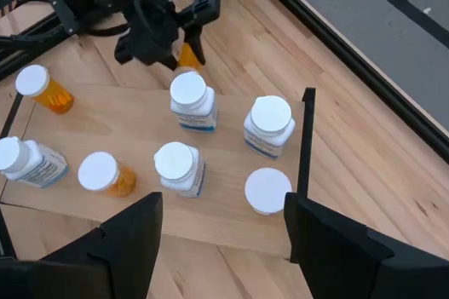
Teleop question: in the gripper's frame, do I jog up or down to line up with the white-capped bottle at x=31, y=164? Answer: Down.
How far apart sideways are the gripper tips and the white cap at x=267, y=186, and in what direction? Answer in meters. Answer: 0.055 meters to the right.
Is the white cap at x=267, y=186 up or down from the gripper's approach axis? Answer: Down.
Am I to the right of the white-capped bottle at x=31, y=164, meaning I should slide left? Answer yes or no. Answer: Yes.
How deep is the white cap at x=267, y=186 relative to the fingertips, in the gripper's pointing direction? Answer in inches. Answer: 5.8 inches.
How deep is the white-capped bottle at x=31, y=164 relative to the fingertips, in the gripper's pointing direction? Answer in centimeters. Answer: 20.6 centimeters.
